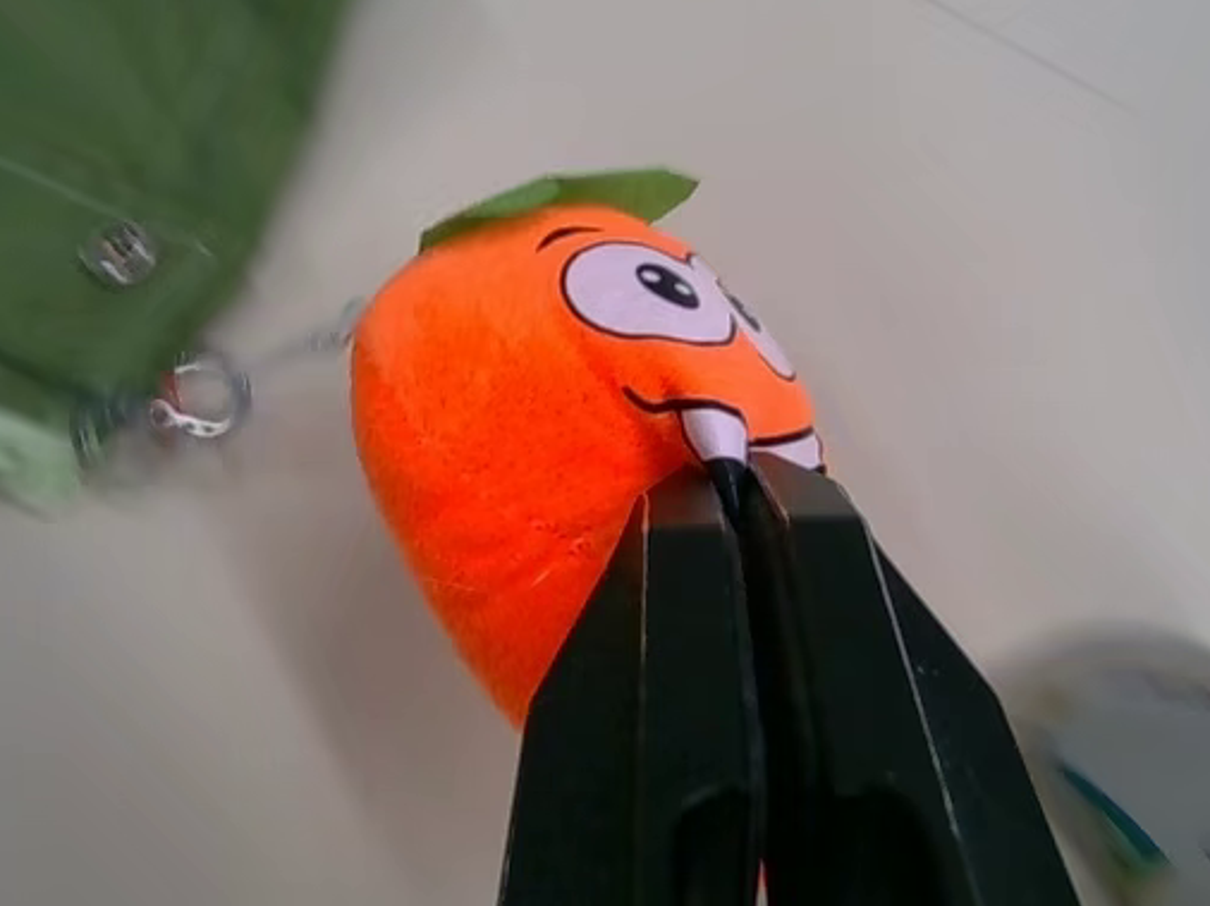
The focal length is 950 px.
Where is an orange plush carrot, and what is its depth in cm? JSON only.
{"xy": [544, 424], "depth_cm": 10.6}
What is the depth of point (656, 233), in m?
0.127
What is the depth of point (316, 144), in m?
0.212
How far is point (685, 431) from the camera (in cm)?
10.1
